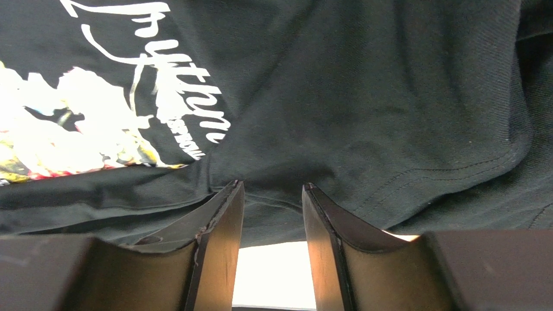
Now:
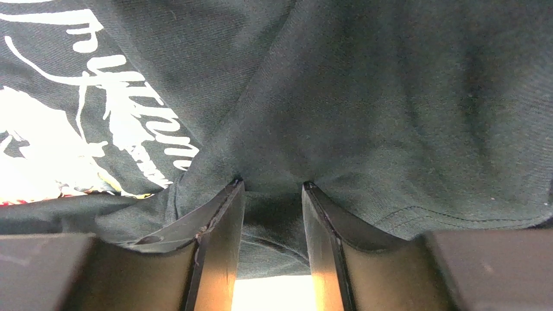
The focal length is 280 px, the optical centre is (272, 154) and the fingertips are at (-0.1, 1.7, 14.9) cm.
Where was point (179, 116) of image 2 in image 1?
[221, 89]
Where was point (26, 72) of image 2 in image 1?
[94, 54]
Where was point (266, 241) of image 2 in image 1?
[287, 203]
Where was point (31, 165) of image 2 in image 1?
[83, 138]
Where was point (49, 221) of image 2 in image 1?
[92, 191]
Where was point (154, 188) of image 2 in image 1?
[188, 160]
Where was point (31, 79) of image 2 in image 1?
[98, 60]
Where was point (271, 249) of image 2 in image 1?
[291, 210]
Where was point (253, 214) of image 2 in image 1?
[274, 181]
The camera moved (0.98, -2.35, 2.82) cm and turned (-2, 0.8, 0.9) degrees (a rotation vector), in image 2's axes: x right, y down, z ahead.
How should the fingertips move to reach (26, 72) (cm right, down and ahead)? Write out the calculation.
Same point in image 1: (94, 54)
Lens distortion: small
Without the rotation = (94, 54) rotated by (2, -0.8, -0.9) degrees = (84, 45)
Parallax in x = 84 − 26 = 58 px
Pixels from centre = 84 − 272 = -188 px
Depth = (focal length × move right − pixels from centre × move ahead) / parallax = (280 × 0.98 − (-188) × 2.82) / 58 = (274.4 − (-530.16)) / 58 = 804.56 / 58 = 13.9 cm
Right of the camera ≈ -12.4 cm
Down from the camera ≈ -4.2 cm
Offset = (right, down, depth) − fingertips = (-12.4, -4.2, 13.9) − (-0.1, 1.7, 14.9) = (-12.3, -5.9, -1.0) cm
Is that point where the fingertips would close? no
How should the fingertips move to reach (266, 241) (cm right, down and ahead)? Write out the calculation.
Same point in image 1: (287, 203)
Lens distortion: small
Without the rotation = (287, 203) rotated by (2, -0.8, -0.9) degrees = (284, 193)
Parallax in y = 193 − 241 = -48 px
Pixels from centre = 193 − 154 = 39 px
Depth = (focal length × move down − pixels from centre × move ahead) / parallax = (280 × (-2.35) − 39 × 2.82) / (-48) = (-658 − 109.98) / (-48) = -767.98 / (-48) = 16.0 cm
Right of the camera = (x − centre x) × depth / focal length = (266 − 272) × 16.0 / 280 = -0.3 cm
Down from the camera = (y − centre y) × depth / focal length = (241 − 154) × 16.0 / 280 = 5.0 cm
Offset = (right, down, depth) − fingertips = (-0.3, 5.0, 16.0) − (-0.1, 1.7, 14.9) = (-0.2, 3.3, 1.1) cm
Is that point where the fingertips would close? no
